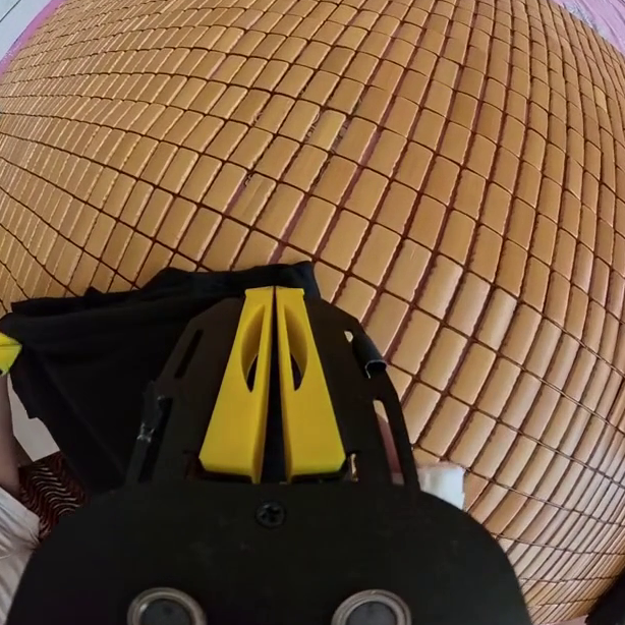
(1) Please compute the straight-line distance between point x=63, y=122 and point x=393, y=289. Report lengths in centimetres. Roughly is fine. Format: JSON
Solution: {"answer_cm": 39}
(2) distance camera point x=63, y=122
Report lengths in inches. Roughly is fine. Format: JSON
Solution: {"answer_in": 8}
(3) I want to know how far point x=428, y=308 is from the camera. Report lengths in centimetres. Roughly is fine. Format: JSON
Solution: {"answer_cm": 17}
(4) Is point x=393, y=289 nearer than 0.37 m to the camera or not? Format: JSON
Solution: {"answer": true}
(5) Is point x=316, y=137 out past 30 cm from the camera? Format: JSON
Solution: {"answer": false}
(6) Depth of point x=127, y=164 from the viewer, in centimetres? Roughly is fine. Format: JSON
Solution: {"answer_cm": 19}
